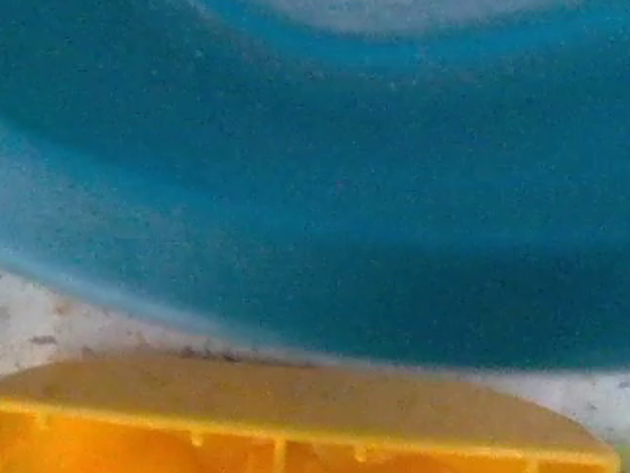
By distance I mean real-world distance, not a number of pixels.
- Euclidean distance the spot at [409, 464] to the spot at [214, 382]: 23 mm
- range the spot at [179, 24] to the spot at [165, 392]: 41 mm
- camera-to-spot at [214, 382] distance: 87 mm
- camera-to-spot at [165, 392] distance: 82 mm
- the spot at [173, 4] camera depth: 86 mm
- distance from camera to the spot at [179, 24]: 84 mm
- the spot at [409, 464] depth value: 82 mm
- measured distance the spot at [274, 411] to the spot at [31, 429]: 26 mm
